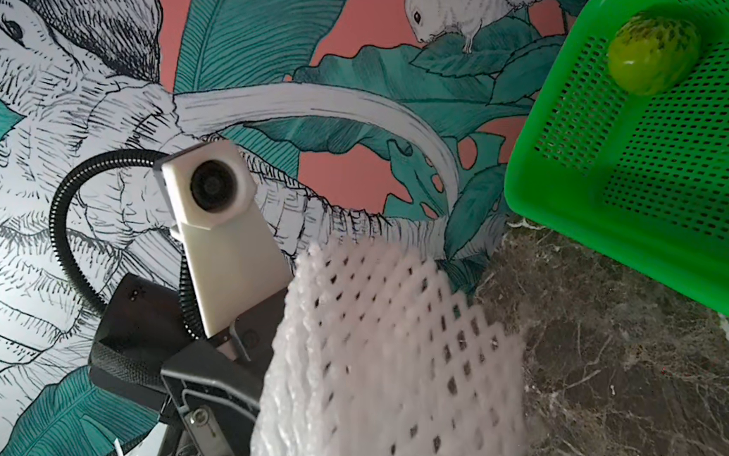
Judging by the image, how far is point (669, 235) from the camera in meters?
0.46

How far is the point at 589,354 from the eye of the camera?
1.652 ft

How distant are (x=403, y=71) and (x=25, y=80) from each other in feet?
1.67

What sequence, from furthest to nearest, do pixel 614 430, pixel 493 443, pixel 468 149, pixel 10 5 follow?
pixel 468 149 → pixel 10 5 → pixel 614 430 → pixel 493 443

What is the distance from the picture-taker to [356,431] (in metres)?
0.10

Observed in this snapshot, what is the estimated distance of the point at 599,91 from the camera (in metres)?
0.56

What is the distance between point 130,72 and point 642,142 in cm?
61.9

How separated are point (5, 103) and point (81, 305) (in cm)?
27.1

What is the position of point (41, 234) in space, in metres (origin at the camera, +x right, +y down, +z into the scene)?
(-0.448, 0.008, 0.616)

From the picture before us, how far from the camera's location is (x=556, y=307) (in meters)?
0.57

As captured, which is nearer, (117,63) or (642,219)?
(642,219)

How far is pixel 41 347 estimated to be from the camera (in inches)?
25.45

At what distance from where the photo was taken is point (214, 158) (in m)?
0.21

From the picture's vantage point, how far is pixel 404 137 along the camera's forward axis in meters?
0.72

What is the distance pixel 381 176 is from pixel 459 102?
15.6 centimetres

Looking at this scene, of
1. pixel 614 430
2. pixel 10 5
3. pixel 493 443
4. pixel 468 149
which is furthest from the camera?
pixel 468 149

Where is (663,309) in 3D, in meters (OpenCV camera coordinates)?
(0.265, 0.068, 0.451)

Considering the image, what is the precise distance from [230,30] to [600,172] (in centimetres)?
49.3

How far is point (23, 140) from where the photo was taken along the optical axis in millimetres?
585

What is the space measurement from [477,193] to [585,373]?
329 millimetres

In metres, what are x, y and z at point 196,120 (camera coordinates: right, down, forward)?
(-0.237, -0.140, 0.643)

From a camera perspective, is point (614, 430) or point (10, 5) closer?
point (614, 430)

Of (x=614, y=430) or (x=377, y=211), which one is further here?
(x=377, y=211)
